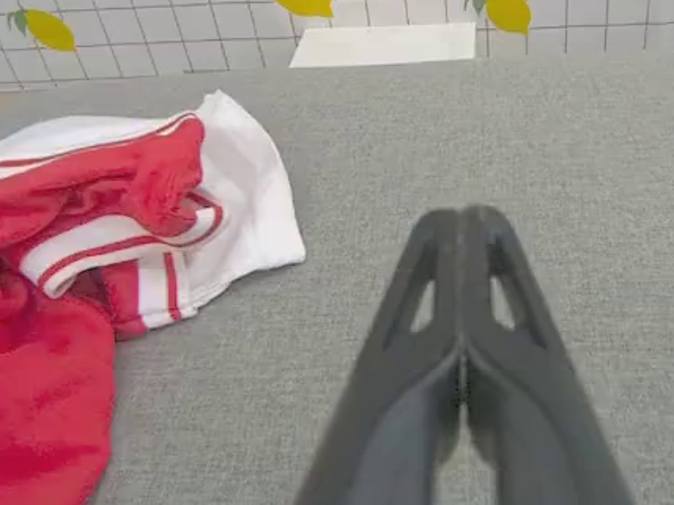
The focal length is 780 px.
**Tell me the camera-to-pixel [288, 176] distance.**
~35.9 cm

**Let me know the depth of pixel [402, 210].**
~32.6 cm

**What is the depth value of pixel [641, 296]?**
~26.6 cm

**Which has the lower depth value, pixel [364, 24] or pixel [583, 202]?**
Pixel [583, 202]

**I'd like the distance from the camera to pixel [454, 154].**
~34.9 cm

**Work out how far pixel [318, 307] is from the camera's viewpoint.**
~29.3 cm

